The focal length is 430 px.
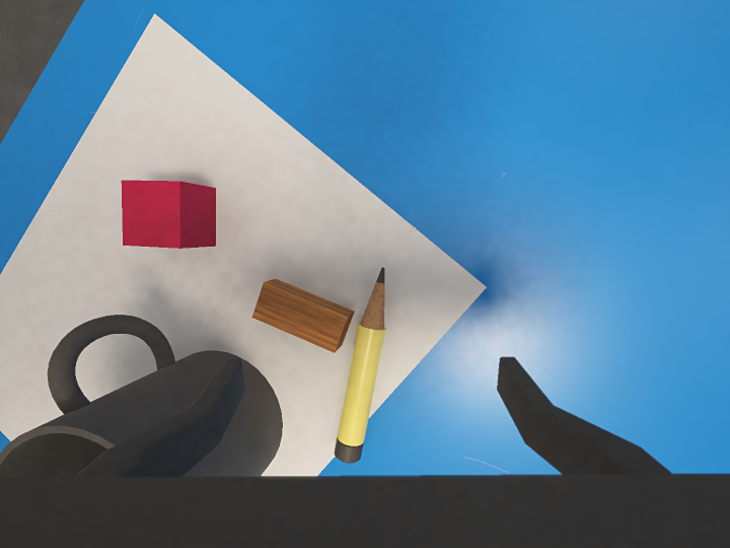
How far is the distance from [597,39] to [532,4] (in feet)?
0.119

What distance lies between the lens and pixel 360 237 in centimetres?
24.3

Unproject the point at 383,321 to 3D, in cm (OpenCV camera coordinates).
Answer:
(1.0, 2.6, 23.6)

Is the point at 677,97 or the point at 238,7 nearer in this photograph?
the point at 677,97

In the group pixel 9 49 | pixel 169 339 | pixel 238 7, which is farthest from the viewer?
pixel 9 49

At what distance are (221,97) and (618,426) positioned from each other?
0.943 feet

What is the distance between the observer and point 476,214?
230 mm

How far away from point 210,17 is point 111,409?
0.218 m

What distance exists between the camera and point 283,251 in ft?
0.829

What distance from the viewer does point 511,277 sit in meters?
0.229

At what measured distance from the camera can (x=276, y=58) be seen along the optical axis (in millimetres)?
243

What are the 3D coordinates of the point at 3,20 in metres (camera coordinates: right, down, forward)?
(-1.132, -0.792, 1.336)

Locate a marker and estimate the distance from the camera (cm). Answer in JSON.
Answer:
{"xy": [362, 377], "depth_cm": 23.4}

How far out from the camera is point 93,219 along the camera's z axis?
27.6cm

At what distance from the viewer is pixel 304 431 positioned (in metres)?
0.261

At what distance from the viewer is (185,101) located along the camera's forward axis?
0.256 m

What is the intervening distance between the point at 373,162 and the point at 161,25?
6.04 inches

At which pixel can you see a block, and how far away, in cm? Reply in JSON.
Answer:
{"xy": [303, 315], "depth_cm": 23.6}

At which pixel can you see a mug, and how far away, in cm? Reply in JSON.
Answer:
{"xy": [142, 409], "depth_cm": 18.5}

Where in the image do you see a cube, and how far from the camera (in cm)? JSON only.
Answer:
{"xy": [168, 214], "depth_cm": 22.6}

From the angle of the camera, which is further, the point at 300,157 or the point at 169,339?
the point at 169,339
